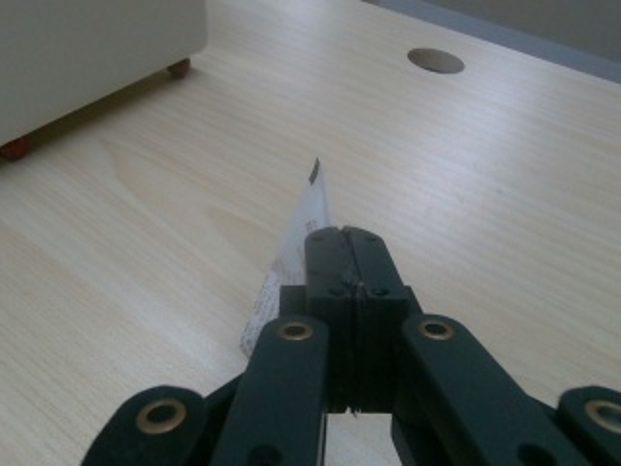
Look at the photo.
Q1. what is distance of point (449, 232) to the camera
I need it in centimetres.
A1. 22.2 cm

Q2. the depth at point (158, 183) (centimetres)?
A2. 21.8 cm

Q3. what is distance of point (620, 292) to the camera
I need it in centimetres.
A3. 20.9 cm

